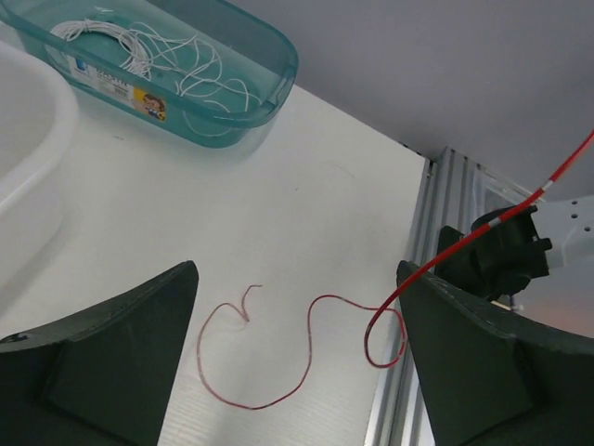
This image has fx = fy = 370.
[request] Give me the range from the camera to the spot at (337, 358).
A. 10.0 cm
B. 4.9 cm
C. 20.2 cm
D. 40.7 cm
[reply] D.
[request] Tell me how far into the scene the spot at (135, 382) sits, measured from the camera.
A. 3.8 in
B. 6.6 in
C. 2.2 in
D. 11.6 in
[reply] A.
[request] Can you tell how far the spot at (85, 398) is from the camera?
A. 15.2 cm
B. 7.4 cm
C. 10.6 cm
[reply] B.
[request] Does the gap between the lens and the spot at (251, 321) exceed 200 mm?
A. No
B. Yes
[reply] B.
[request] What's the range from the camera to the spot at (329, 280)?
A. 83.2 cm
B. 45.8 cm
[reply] B.
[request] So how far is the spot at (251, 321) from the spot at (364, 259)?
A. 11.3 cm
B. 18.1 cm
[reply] B.
